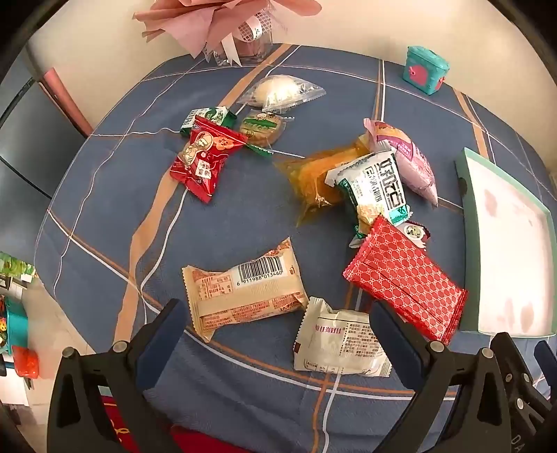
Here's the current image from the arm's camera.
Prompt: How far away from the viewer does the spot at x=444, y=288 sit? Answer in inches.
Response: The camera is separated from the spot at x=444, y=288 by 6.8 inches.

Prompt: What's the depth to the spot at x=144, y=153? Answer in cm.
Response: In this image, the depth of the spot at x=144, y=153 is roughly 32.5 centimeters.

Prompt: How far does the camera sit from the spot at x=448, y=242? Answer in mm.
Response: The depth of the spot at x=448, y=242 is 222 millimeters.

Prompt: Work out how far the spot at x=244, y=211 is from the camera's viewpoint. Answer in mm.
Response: The range from the camera to the spot at x=244, y=211 is 261 millimeters.

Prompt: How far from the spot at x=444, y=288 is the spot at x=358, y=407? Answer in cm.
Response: Measured point to point, the spot at x=358, y=407 and the spot at x=444, y=288 are 16.0 centimeters apart.

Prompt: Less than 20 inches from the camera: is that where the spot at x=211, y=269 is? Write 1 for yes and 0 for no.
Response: 1

